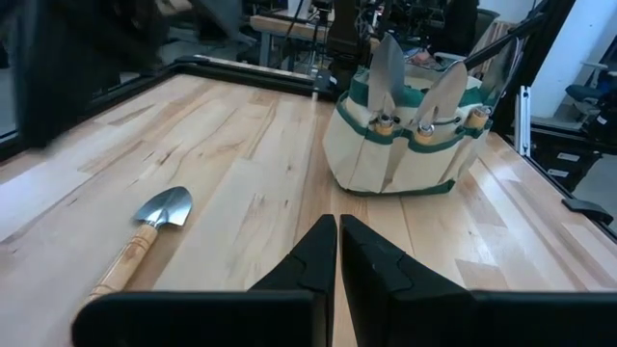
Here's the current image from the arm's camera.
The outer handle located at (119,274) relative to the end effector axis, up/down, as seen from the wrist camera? Down by 101 millimeters.
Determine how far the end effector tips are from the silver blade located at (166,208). 265 millimeters.
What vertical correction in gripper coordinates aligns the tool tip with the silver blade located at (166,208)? Down by 85 millimeters.
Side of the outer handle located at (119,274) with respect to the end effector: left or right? Left.
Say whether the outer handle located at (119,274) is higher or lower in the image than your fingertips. Lower.
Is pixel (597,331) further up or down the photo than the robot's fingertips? Down.
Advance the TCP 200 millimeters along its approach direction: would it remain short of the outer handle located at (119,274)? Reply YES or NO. NO.
